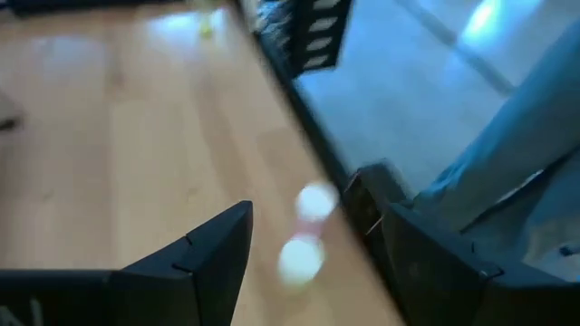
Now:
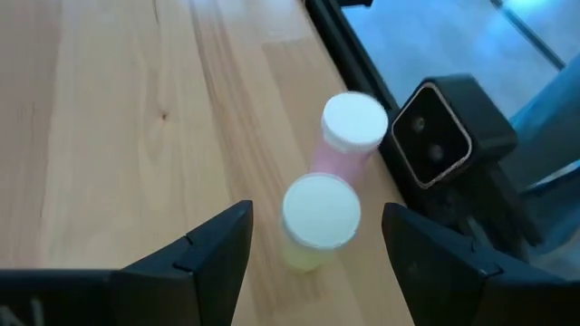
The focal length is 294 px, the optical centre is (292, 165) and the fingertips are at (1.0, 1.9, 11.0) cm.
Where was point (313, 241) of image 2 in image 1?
[298, 279]
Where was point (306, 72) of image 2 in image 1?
[288, 155]
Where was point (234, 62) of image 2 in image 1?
[237, 149]
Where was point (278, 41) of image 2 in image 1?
[268, 129]
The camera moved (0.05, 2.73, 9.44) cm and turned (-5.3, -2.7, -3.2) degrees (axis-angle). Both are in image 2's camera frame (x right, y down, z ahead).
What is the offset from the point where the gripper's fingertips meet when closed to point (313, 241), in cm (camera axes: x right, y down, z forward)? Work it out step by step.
Match in image 1: (298, 279)
Lens distortion: small
With the camera's turn undone = (298, 279) rotated by (5.3, 2.7, 3.2) degrees = (306, 249)
Disparity in y = 249 − 241 = 8 px, too small to triangulate
Depth ≈ 9.3 cm
Right of the camera = (x − centre x) × depth / focal length = (313 − 292) × 9.3 / 294 = 0.7 cm
Down from the camera = (y − centre y) × depth / focal length = (241 − 165) × 9.3 / 294 = 2.4 cm
Offset = (right, down, depth) − fingertips = (0.7, 2.4, 9.3) − (1.0, 1.9, 11.0) = (-0.3, 0.5, -1.7) cm
Would closing now pinch that exact spot? yes
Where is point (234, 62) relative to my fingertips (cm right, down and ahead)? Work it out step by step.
Match in image 1: (237, 149)
Lens distortion: small
With the camera's turn undone = (237, 149) rotated by (5.3, 2.7, 3.2) degrees = (252, 119)
Disparity in y = 119 − 62 = 57 px
Pixels from centre = 119 − 165 = -46 px
Depth = (focal length × move down − pixels from centre × move ahead) / disparity = (294 × 2.73 − (-46) × 9.44) / 57 = (802.62 − (-434.24)) / 57 = 1236.86 / 57 = 21.7 cm
Right of the camera = (x − centre x) × depth / focal length = (234 − 292) × 21.7 / 294 = -4.3 cm
Down from the camera = (y − centre y) × depth / focal length = (62 − 165) × 21.7 / 294 = -7.6 cm
Offset = (right, down, depth) − fingertips = (-4.3, -7.6, 21.7) − (1.0, 1.9, 11.0) = (-5.3, -9.5, 10.7) cm
Would closing now pinch that exact spot? no
